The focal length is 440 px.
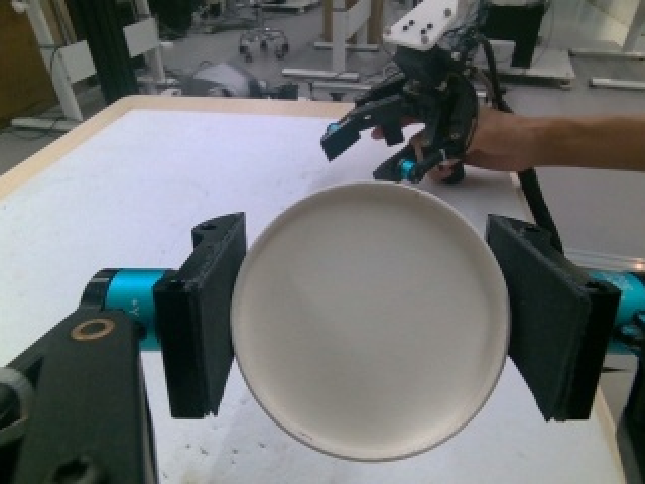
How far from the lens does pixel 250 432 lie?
0.237m

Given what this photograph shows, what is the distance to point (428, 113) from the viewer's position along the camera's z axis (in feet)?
1.200

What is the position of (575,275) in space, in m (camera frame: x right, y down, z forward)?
(0.046, 0.006, 0.079)

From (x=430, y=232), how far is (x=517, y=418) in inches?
7.78

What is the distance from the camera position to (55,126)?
2128 millimetres

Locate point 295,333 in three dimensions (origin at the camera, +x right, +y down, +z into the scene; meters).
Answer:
(-0.006, 0.019, 0.090)

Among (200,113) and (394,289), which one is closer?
(394,289)

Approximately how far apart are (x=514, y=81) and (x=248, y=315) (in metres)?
3.252

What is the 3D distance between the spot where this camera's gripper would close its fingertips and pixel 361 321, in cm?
2.5

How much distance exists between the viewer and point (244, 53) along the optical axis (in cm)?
328.6

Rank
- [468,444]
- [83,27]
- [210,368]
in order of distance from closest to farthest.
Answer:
[210,368]
[468,444]
[83,27]

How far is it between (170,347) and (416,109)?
0.350m

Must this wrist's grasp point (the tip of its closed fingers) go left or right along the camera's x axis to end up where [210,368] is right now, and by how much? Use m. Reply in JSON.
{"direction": "left", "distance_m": 0.031}

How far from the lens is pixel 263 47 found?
345.8cm

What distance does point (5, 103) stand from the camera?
218.7cm

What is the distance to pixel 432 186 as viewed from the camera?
452 mm

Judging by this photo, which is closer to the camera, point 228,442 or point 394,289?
point 394,289

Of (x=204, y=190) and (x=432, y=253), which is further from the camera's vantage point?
(x=204, y=190)

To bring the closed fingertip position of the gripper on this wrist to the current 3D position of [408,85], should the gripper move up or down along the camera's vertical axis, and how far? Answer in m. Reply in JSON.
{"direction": "up", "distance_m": 0.144}

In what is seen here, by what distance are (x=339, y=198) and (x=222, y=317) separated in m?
0.035

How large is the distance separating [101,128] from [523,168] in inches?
21.99

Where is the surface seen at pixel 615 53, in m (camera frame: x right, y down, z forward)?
(2.229, -1.433, 3.275)

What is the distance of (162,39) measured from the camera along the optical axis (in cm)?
346.3

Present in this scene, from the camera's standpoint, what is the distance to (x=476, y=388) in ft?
0.280

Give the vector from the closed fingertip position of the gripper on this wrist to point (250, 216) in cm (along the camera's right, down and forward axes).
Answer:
(-7.7, -3.1, 29.4)

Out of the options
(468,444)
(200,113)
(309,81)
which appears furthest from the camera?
(309,81)

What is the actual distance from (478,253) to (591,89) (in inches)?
130.80
